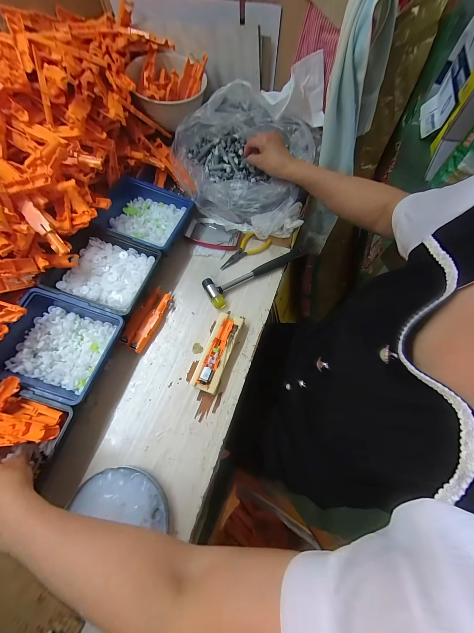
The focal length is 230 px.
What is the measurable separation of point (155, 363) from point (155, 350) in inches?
0.95

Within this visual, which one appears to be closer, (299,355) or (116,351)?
(116,351)

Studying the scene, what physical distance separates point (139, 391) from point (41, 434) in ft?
0.422

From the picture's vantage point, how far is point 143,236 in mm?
495

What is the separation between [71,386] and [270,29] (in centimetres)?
75.1

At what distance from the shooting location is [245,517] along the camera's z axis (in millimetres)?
758

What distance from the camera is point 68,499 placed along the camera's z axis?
0.314m

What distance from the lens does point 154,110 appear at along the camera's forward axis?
18.59 inches

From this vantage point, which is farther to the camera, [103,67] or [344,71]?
[103,67]

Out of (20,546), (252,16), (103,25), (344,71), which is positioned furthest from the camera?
(103,25)

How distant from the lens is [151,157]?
1.670 feet

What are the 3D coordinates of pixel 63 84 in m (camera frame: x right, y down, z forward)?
(-0.273, -0.365, 0.359)

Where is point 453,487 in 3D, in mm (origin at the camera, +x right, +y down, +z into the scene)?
(127, 100, 133)

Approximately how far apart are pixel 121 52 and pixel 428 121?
7.287 feet

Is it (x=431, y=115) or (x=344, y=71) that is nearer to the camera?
(x=344, y=71)

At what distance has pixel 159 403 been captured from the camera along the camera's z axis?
377mm

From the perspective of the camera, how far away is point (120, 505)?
0.299 metres

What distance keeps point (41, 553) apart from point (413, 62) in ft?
2.957

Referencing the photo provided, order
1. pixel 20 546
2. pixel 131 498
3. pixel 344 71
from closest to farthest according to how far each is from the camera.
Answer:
1. pixel 20 546
2. pixel 131 498
3. pixel 344 71

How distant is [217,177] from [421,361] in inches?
19.16

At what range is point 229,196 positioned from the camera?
1.484 ft

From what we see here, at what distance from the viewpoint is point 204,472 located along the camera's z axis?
0.338 m

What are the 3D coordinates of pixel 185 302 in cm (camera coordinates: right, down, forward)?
(-10.3, -2.7, 45.6)
